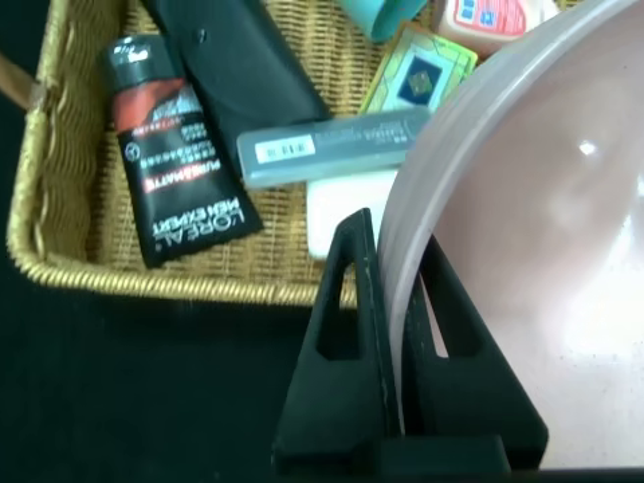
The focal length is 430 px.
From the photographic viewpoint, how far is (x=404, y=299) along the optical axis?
0.083m

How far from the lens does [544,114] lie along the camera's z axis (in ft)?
0.422

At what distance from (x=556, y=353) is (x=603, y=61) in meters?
0.101

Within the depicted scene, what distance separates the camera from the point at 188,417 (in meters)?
0.269

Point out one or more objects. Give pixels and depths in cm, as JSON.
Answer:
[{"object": "black tube", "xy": [177, 168], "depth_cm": 26.1}]

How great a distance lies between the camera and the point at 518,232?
0.148m

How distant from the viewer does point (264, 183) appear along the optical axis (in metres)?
0.258

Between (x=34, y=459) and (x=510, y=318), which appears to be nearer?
(x=510, y=318)

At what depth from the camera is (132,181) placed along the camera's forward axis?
0.865ft

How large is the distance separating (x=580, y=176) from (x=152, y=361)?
0.252 m

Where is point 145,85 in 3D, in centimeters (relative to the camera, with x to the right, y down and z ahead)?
(-10.0, -8.9, 25.1)

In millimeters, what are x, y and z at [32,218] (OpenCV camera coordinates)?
(-143, -12, 221)

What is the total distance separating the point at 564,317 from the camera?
0.521ft

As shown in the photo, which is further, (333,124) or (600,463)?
(333,124)

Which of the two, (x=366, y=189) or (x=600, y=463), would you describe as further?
(x=366, y=189)

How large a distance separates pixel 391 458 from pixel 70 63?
27.5cm

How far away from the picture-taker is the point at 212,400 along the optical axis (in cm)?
27.2

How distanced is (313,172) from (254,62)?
0.081 m
